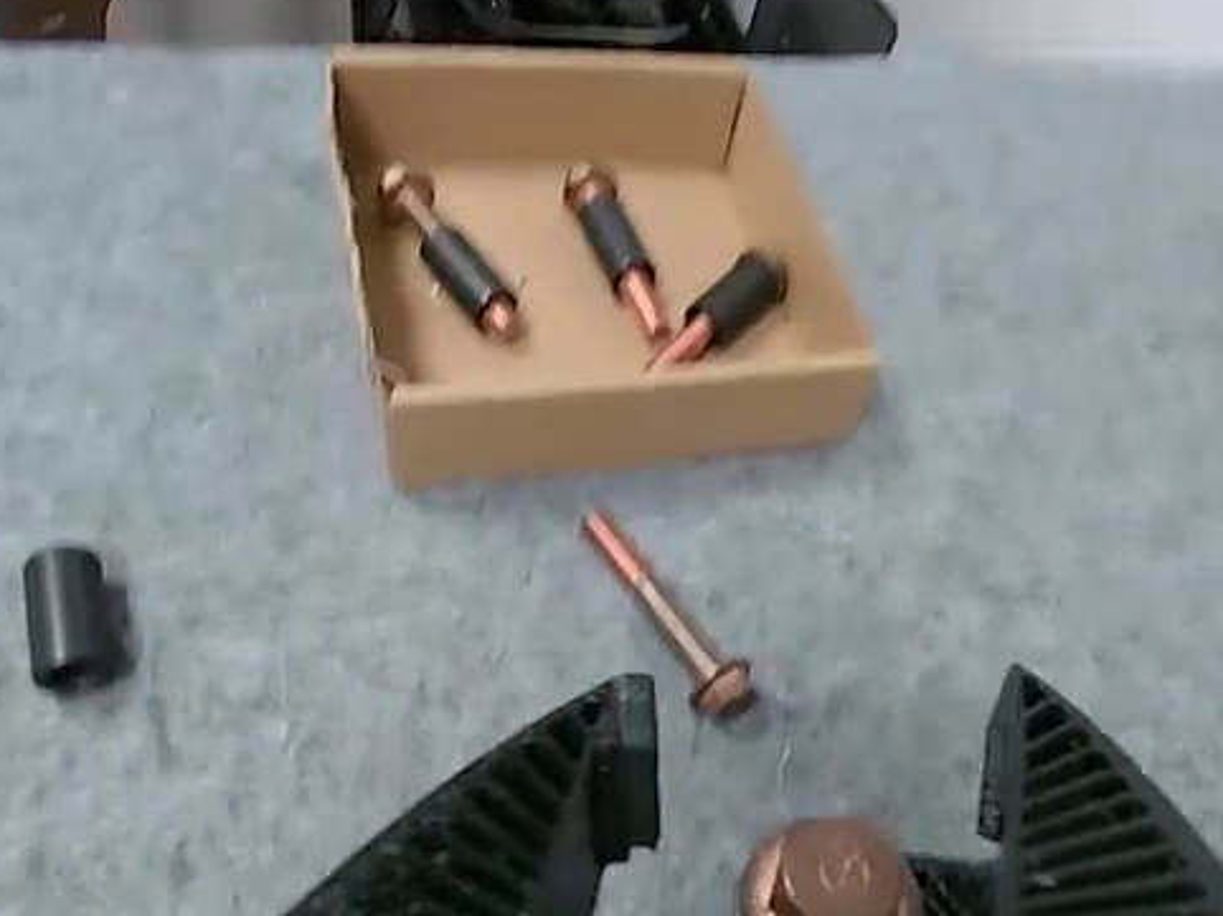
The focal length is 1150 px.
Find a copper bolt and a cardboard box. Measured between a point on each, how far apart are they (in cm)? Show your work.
Copper bolt: at (828, 886), depth: about 13.7 cm
Cardboard box: at (496, 123), depth: about 40.8 cm
Gap in the image plane: about 20.3 cm
Depth gap = 40.8 - 13.7 = 27.1 cm
Distance = sqrt(gap in the image plane^2 + depth gap^2) = sqrt(20.3^2 + 27.1^2) = 33.9 cm
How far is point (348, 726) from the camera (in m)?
0.320
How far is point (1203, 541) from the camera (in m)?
0.409
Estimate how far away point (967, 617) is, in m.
0.373
